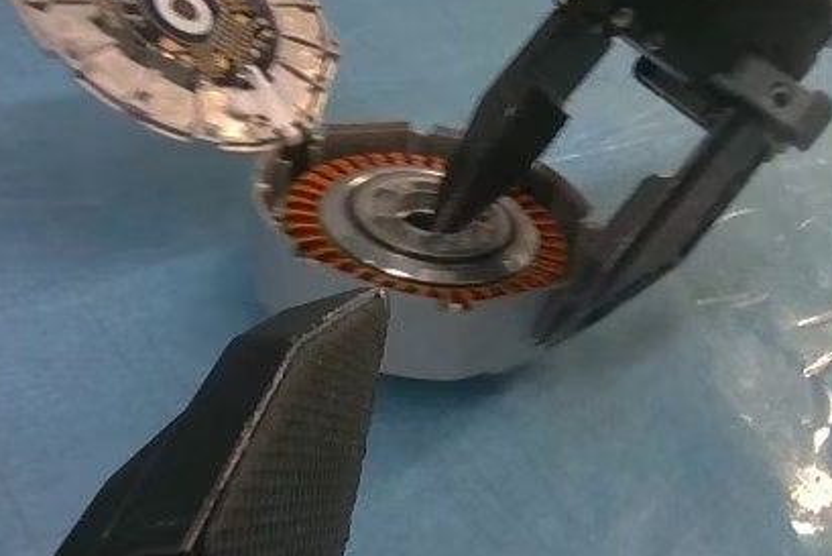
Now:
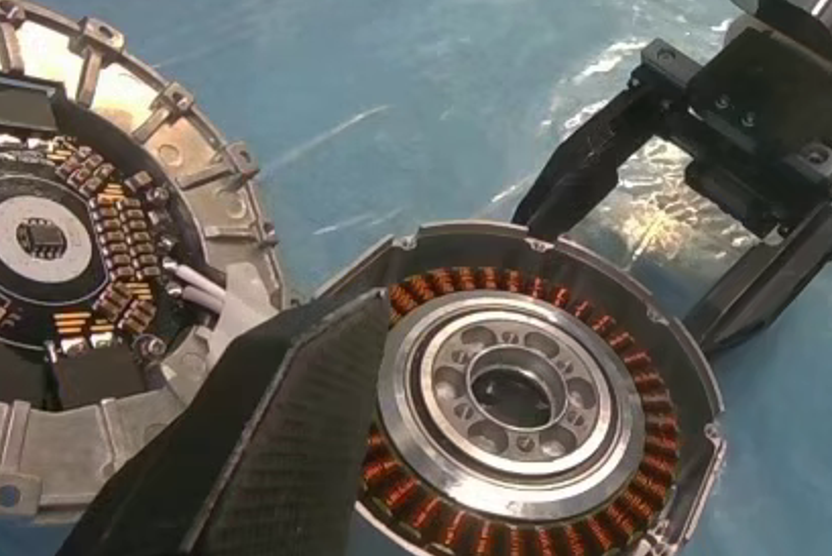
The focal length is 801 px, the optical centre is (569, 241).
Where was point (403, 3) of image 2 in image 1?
hidden
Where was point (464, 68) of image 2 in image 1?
[821, 185]
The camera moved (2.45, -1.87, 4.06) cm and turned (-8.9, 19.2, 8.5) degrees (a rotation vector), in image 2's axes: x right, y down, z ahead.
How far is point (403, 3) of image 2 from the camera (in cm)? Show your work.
Match in image 1: hidden, so can't triangulate
Depth: about 34.5 cm
